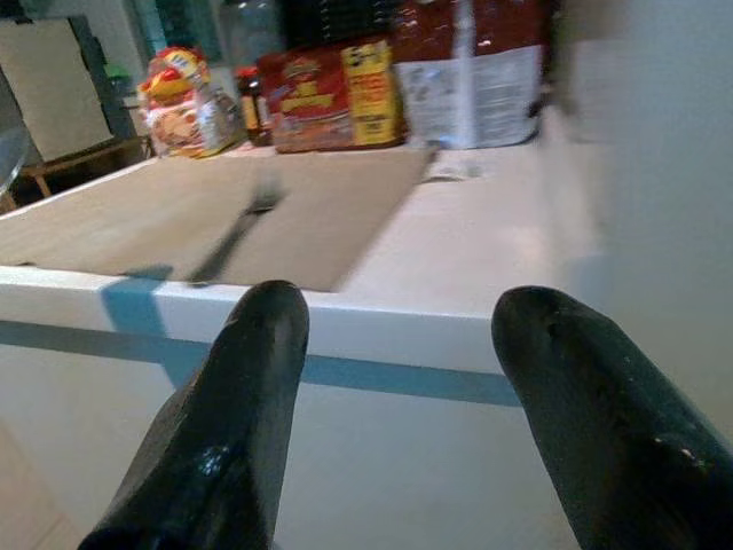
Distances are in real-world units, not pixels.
| est. distance the spot at column 162, row 79 to the spot at column 272, row 201 | 13.1in. |
| the spot at column 577, row 403 distance from viewpoint | 2.8in. |
| the spot at column 257, row 257 to the spot at column 352, row 229 dist | 2.9in. |
| measured depth of the spot at column 53, row 312 | 12.9in. |
| the spot at column 537, row 353 camera range | 3.3in. |
| the spot at column 537, row 353 to the spot at column 53, row 312 straight line | 13.9in. |
